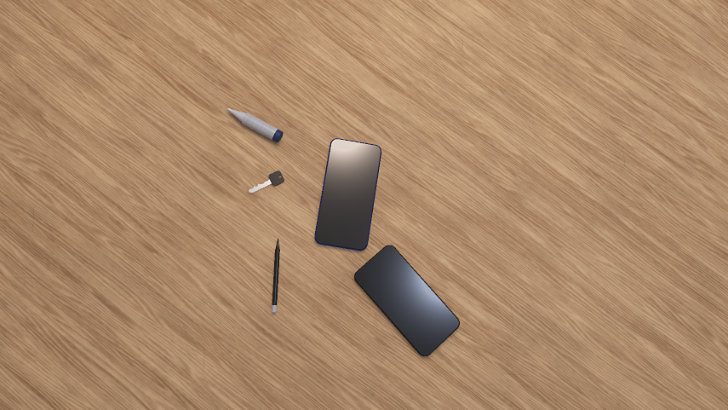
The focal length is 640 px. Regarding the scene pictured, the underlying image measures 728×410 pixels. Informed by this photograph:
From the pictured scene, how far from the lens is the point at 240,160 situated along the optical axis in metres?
0.924

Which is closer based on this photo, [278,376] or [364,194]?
[278,376]

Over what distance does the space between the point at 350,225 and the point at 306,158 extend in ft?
0.389

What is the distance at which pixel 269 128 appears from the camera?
920mm

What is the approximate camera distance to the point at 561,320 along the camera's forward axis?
912 mm

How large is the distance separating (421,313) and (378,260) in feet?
0.310

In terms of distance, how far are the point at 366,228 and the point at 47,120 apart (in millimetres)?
481

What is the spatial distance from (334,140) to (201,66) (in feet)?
0.747

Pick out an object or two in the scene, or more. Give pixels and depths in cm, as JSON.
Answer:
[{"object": "key", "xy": [272, 181], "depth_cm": 91.8}, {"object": "pen", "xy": [276, 278], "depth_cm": 88.5}, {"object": "phone", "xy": [407, 300], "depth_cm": 89.2}]

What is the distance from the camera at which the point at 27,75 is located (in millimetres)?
926

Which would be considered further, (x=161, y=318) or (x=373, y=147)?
(x=373, y=147)

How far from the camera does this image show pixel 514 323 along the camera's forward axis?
2.970 feet

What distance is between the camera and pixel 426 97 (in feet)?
3.180

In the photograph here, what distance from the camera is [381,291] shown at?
0.891m

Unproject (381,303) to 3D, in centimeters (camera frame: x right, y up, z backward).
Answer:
(2.4, -13.7, -88.8)

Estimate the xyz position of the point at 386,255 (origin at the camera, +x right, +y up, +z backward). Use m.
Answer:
(0.032, -0.071, -0.903)

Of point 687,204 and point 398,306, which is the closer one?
point 398,306

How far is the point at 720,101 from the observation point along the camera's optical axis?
39.70 inches
